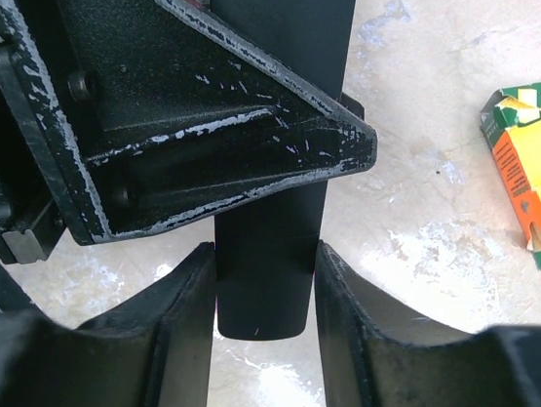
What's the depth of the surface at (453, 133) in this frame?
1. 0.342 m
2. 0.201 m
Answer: 1. 0.342 m
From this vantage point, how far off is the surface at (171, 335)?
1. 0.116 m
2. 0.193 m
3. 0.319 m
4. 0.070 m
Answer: 4. 0.070 m
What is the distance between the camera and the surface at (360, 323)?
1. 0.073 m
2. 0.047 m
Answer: 1. 0.073 m
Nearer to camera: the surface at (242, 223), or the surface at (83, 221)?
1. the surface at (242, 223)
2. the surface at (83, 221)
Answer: 2. the surface at (83, 221)
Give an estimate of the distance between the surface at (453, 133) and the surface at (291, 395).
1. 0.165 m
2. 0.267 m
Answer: 2. 0.267 m
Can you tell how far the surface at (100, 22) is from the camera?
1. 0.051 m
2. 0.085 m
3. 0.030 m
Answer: 2. 0.085 m
